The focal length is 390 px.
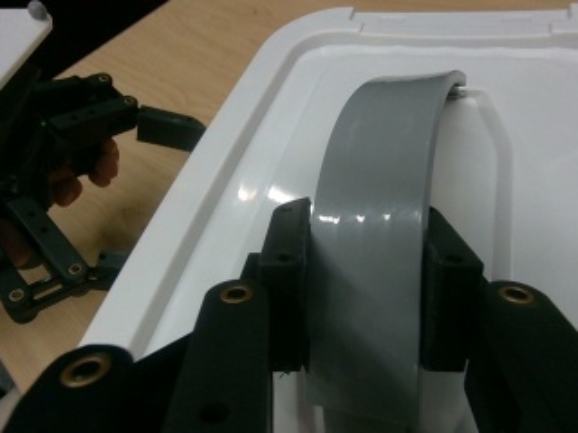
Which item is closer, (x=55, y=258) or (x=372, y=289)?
(x=372, y=289)

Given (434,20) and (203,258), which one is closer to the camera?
(203,258)

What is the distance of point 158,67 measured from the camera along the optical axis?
448 mm

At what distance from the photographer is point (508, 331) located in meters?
0.060

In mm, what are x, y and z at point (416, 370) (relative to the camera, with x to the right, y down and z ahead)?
(27, 33, 81)

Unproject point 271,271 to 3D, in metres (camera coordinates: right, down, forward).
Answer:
(-0.003, 0.011, 0.076)

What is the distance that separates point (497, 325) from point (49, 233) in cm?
18.5

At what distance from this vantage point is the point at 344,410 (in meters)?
0.089

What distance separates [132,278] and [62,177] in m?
0.144

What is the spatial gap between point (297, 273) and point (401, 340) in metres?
0.028

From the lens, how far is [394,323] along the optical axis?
0.270 ft

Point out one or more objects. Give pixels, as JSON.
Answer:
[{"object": "white lid", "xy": [564, 181]}]

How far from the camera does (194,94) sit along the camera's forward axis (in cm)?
40.3

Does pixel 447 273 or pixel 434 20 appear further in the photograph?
pixel 434 20

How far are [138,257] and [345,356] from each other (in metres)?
0.091

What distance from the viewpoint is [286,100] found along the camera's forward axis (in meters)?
0.196

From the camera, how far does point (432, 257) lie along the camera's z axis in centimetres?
7.7

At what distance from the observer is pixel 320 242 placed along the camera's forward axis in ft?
0.297
